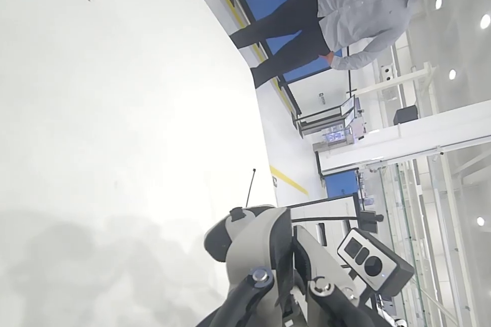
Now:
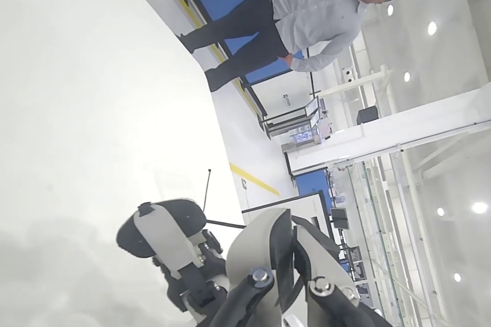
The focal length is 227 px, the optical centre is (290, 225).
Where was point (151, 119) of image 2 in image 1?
[204, 118]
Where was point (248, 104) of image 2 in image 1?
[283, 102]
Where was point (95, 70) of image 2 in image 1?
[159, 70]
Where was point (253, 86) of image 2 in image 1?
[290, 85]
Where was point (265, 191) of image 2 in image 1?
[294, 190]
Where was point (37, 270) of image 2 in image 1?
[105, 265]
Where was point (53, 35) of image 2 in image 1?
[124, 35]
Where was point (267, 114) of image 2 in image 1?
[301, 113]
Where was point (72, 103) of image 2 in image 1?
[139, 103]
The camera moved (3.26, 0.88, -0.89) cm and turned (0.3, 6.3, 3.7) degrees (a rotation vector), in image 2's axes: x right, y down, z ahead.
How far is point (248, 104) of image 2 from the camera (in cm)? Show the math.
Match in image 1: (283, 102)
Lens distortion: small
With the camera's turn undone = (283, 102) rotated by (-0.3, -6.3, -3.7) degrees = (250, 104)
Parallax in x = 250 - 248 = 2 px, too small to triangulate
Depth ≈ 296.0 cm
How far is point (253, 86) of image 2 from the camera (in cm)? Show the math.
Match in image 1: (290, 85)
Lens distortion: small
With the camera's turn undone = (290, 85) rotated by (-0.3, -6.3, -3.7) degrees = (256, 87)
Parallax in x = 256 - 253 = 3 px, too small to triangulate
Depth ≈ 294.0 cm
